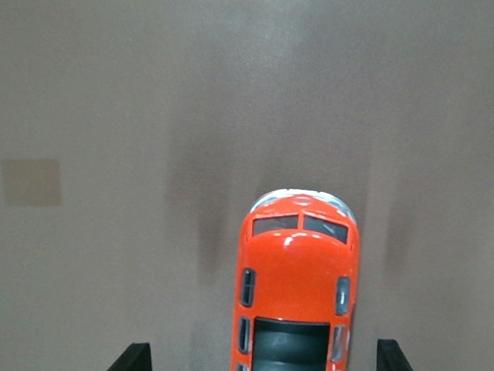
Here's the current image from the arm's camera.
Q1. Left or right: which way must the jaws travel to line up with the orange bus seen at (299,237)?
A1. right

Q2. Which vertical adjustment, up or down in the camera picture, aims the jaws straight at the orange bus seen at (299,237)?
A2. up

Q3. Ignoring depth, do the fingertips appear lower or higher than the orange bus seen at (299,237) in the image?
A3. lower

